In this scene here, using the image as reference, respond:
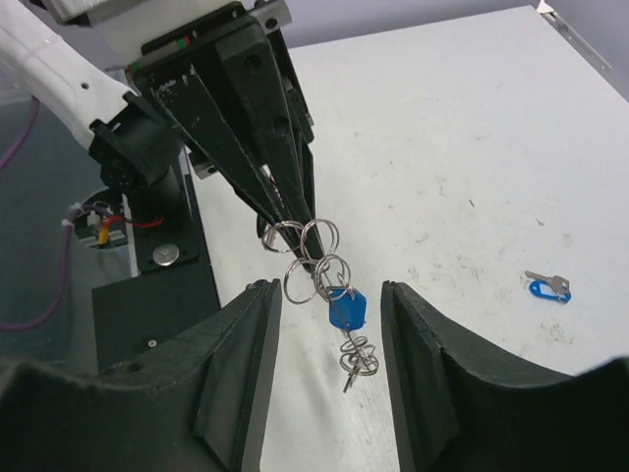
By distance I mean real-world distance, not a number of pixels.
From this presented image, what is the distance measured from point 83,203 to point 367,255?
1.207 feet

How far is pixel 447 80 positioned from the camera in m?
0.694

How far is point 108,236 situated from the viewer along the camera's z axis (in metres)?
0.523

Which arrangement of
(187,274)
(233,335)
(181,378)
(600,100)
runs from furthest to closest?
(600,100), (187,274), (233,335), (181,378)

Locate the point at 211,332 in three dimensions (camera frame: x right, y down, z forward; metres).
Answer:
(-0.022, 0.021, 0.095)

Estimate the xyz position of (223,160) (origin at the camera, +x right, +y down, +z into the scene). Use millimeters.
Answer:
(-43, -36, 208)

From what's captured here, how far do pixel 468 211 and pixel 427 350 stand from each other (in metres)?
0.508

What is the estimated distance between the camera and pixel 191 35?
189 millimetres

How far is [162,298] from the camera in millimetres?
488

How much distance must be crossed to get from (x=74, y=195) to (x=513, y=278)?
56.6cm

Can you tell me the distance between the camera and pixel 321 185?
57.8cm

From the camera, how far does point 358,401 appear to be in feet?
1.418

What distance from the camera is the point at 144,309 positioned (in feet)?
1.578

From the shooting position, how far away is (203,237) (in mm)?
531

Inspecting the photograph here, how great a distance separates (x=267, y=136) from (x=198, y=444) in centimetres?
16.2

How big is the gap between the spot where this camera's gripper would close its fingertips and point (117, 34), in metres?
0.133

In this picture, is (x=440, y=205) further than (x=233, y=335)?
Yes

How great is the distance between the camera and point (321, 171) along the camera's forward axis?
0.590 metres

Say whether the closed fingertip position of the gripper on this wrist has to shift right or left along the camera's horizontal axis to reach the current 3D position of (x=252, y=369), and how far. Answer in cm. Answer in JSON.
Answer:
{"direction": "left", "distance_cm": 2.1}

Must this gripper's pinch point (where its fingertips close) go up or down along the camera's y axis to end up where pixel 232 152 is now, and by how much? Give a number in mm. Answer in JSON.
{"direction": "up", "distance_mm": 58}

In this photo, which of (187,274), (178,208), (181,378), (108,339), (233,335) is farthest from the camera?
(178,208)

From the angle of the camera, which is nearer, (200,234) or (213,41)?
(213,41)

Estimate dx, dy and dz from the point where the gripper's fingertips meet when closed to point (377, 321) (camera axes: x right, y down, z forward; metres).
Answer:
(0.066, 0.077, 0.327)

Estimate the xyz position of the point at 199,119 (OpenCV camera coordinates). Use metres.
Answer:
(-0.052, -0.052, 0.195)

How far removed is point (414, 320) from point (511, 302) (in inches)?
17.37

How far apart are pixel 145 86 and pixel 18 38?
31.6 centimetres

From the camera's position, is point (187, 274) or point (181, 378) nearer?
point (181, 378)
